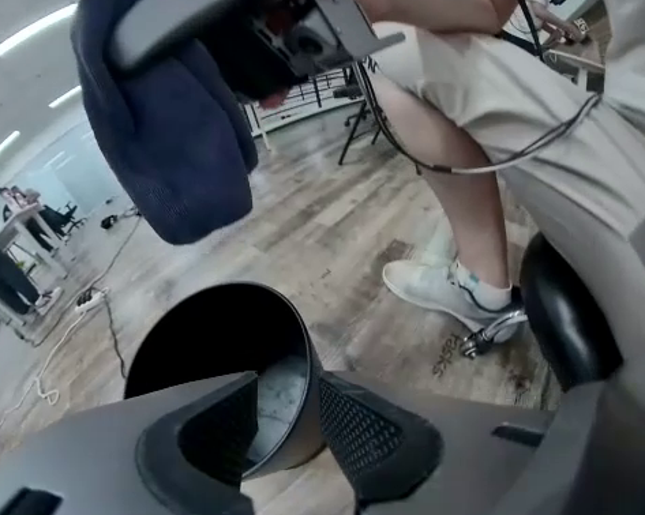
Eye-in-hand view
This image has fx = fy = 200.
Query: I want to know how far the bin @ (292,395) is from the camera.
A. 12.6 inches B. 6.6 inches
Result: A
Query: Depth estimate for pixel (312,139), please.
A. 42.9 inches B. 70.9 inches
Result: B
Query: What distance is pixel (310,111) from the camera at?
A. 62.0 inches B. 120.0 inches
Result: B
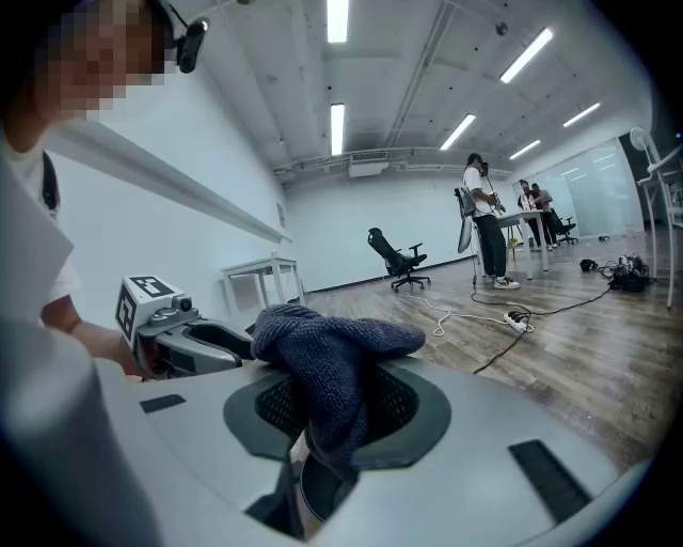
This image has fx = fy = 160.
Query: I want to know how far pixel (475,332) is from the camera.
A. 22.0 inches B. 31.0 inches
Result: B
Query: Depth estimate for the cloth @ (331,363), please.
A. 5.5 inches B. 2.9 inches C. 1.5 inches D. 0.8 inches
Result: B
Query: What distance is pixel (470,197) from the camera at?
A. 103.9 inches B. 56.4 inches
Result: B
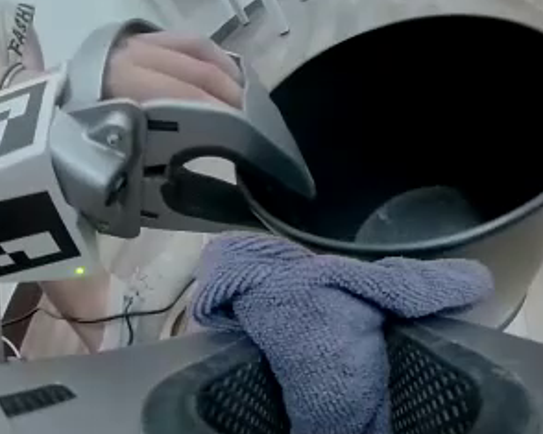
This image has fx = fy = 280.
Query: I want to know how far pixel (156,167) is from the camera.
A. 12.9 inches B. 6.2 inches
Result: B
Query: Depth estimate for pixel (170,224), please.
A. 7.5 inches B. 4.0 inches
Result: A
Query: What distance is pixel (178,120) from the camera at?
A. 10.9 inches B. 5.1 inches C. 7.5 inches
Result: B
